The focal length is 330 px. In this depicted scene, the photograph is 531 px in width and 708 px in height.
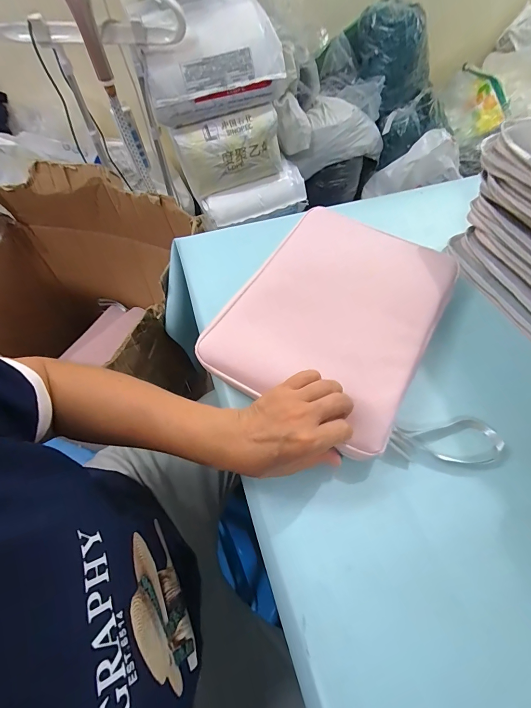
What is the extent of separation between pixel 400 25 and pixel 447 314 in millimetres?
1312

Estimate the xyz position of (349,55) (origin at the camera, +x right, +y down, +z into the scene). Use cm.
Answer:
(30.7, -109.5, 121.3)

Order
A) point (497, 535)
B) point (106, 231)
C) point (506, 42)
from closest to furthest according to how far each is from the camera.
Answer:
point (497, 535) < point (106, 231) < point (506, 42)

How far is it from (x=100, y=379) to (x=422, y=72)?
62.55 inches

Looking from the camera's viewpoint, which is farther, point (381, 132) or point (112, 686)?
point (381, 132)

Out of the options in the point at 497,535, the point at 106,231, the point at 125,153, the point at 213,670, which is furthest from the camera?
the point at 125,153

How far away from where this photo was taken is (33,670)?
0.543 ft

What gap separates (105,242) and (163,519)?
0.748m

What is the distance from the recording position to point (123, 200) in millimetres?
707

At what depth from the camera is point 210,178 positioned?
3.456 ft

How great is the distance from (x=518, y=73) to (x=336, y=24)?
0.750m

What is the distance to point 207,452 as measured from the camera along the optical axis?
11.06 inches

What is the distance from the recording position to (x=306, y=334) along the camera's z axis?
1.193 feet

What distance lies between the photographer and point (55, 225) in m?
0.822

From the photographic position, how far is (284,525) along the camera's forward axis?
11.92 inches

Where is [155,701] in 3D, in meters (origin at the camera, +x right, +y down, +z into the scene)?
(-0.069, 0.219, 0.208)

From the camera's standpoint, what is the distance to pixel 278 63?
88.2cm

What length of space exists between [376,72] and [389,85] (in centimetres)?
7.2

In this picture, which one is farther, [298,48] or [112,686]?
[298,48]

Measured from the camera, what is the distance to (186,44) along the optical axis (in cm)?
81.0

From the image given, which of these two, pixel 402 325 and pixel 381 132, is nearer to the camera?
pixel 402 325

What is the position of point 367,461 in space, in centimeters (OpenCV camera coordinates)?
(10.3, 10.8, 33.3)

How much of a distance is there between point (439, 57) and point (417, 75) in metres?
0.704
